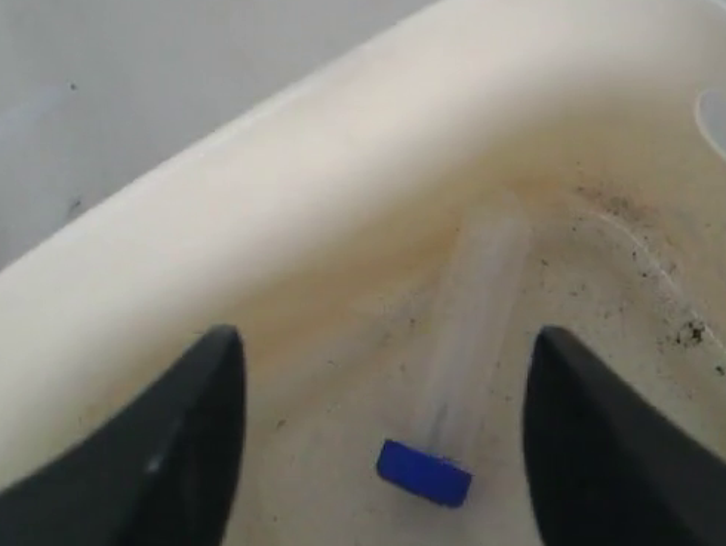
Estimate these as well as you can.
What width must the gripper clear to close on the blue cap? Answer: About 1.6 cm.
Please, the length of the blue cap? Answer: About 3.7 cm.
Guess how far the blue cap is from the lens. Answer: About 27.9 cm.
